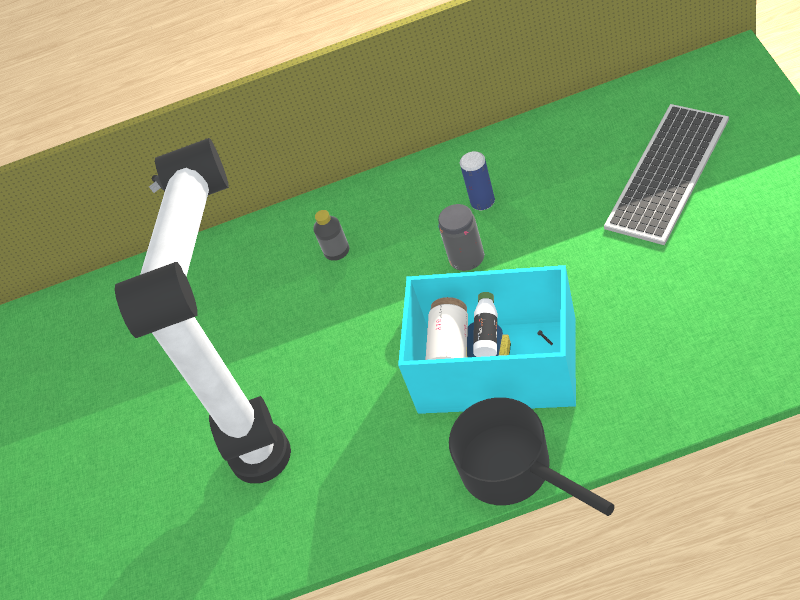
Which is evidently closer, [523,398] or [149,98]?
[523,398]

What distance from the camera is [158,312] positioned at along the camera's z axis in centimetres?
185.8

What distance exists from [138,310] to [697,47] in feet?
4.887

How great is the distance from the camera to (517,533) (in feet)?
9.487

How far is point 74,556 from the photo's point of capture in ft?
7.543

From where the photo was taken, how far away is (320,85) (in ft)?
8.234

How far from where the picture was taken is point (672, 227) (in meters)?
2.433

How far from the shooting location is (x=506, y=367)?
7.093 feet

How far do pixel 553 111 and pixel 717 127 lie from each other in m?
0.365

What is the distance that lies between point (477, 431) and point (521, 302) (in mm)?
266

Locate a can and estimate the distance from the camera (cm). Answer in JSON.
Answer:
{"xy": [477, 180], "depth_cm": 250.3}

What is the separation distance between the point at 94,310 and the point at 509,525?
43.06 inches

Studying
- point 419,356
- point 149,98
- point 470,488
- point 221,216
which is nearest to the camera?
point 470,488

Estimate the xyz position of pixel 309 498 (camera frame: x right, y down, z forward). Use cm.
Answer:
(-16.8, 36.9, 226.0)

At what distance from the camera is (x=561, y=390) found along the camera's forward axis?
2.210m

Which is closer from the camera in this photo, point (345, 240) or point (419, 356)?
point (419, 356)

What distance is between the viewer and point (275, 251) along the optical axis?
2644mm

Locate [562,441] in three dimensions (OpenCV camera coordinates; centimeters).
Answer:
(29.6, 25.8, 221.3)
